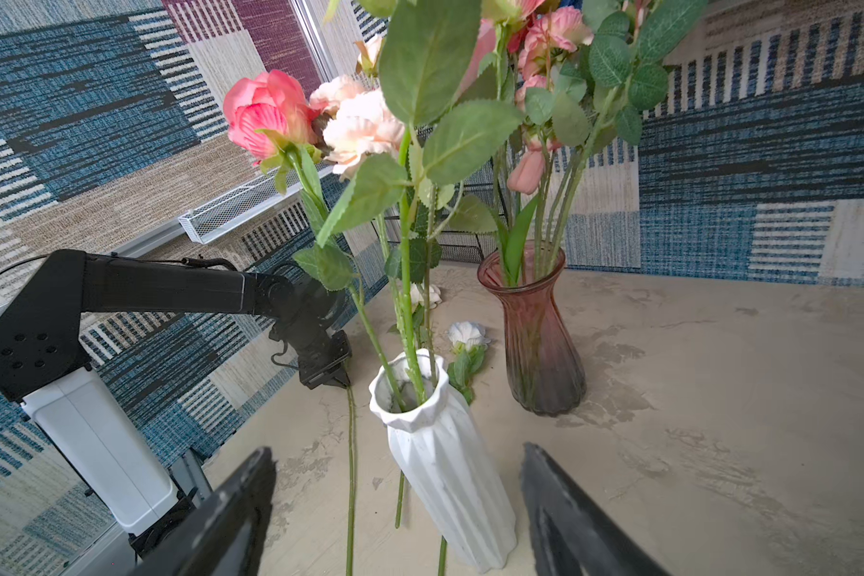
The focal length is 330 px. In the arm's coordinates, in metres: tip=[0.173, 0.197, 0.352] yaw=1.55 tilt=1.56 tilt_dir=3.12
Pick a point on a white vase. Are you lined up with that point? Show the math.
White vase: at (433, 437)
Going straight down, the gripper lands: below the image
Offset right in the image ≈ -0.018 m
Offset up in the image ≈ 0.114 m
Image right, in the arm's axes = (cos(yaw), sin(yaw)) = (cos(1.55), sin(1.55)) = (0.021, 1.000)
Image up, in the arm's axes = (-sin(yaw), cos(yaw)) = (-1.000, 0.021)
Move = offset right * image right + offset up * image up = -0.018 * (0.021, 1.000) + 0.114 * (-1.000, 0.021) = (-0.114, -0.016) m
Target = tip + move = (0.173, 0.197) + (-0.114, -0.016) = (0.059, 0.181) m
Distance to move = sqrt((-0.114)^2 + (-0.016)^2) = 0.115 m
Lined up (within 0.02 m)? 0.115 >= 0.02, so no
